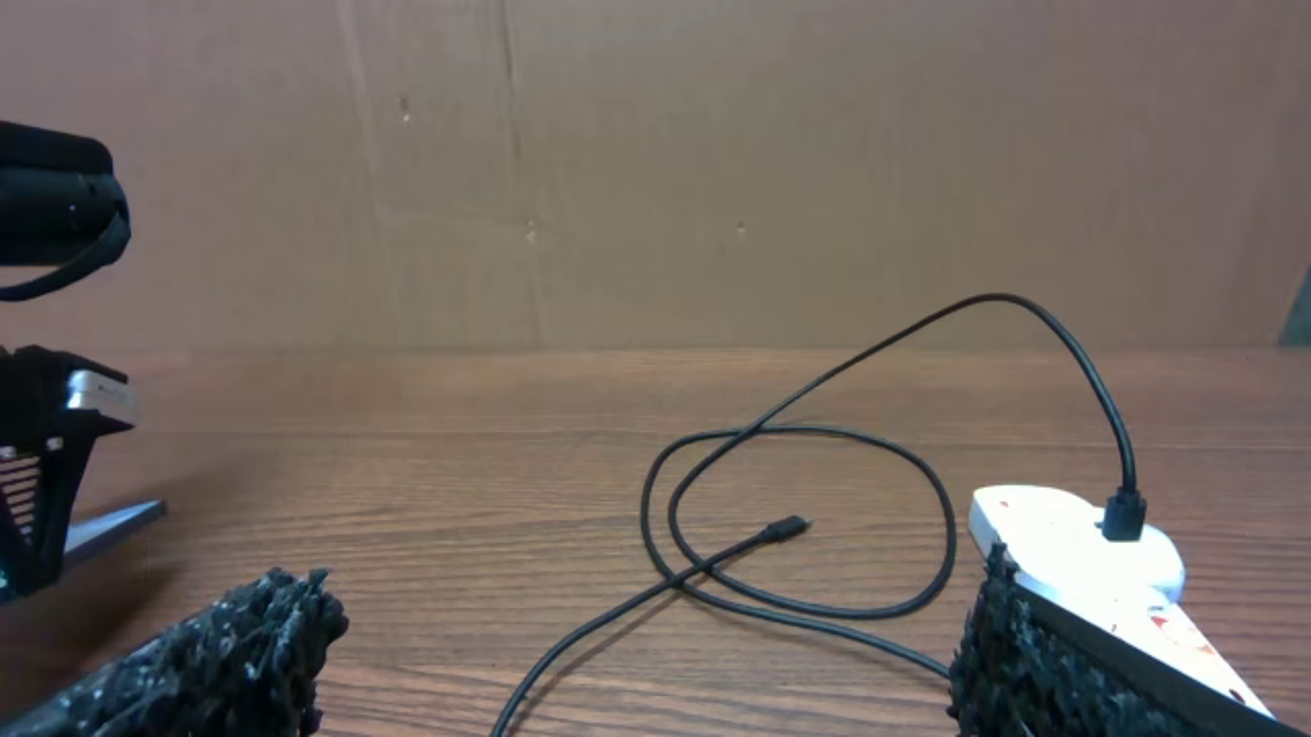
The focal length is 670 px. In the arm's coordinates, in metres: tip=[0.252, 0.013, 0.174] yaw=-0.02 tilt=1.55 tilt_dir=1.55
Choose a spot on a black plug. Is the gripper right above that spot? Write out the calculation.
Black plug: pixel (1127, 504)
Spot straight below the gripper: below the image
Error right in the image ~ 0.197 m
Error up in the image ~ 0.157 m
Image right, in the arm's axes = (cos(yaw), sin(yaw)) = (cos(-0.02), sin(-0.02)) = (1.000, -0.020)
Image up, in the arm's axes = (-sin(yaw), cos(yaw)) = (0.020, 1.000)
Move = error right * image right + error up * image up = 0.197 * (1.000, -0.020) + 0.157 * (0.020, 1.000) = (0.200, 0.153) m
Goal = tip + move = (0.252, 0.013) + (0.200, 0.153) = (0.452, 0.166) m
Distance to move = sqrt(0.200**2 + 0.153**2) = 0.252 m
Lined up (within 0.02 m)? 0.252 >= 0.02, so no
